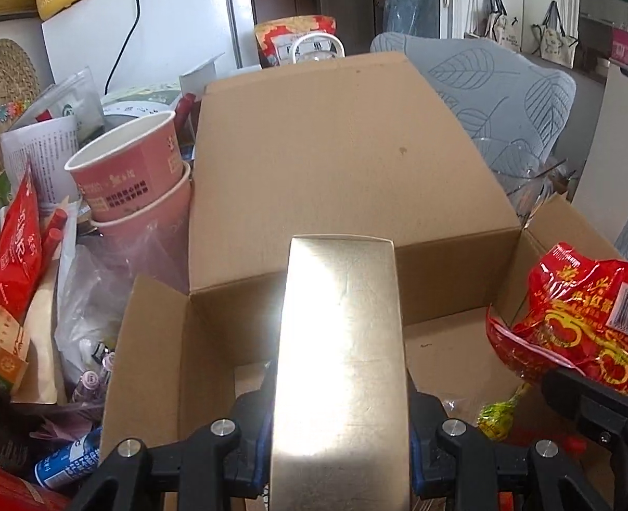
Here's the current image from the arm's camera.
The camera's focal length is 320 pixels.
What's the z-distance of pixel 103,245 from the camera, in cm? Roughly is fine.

17 cm

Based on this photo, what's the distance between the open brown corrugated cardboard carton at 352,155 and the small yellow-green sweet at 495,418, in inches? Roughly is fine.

8 in

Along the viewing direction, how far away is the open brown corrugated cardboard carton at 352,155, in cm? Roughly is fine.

22 cm

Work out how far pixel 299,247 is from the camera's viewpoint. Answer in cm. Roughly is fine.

10 cm

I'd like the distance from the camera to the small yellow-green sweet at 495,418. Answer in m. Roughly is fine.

0.15 m

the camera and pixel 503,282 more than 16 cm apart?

yes

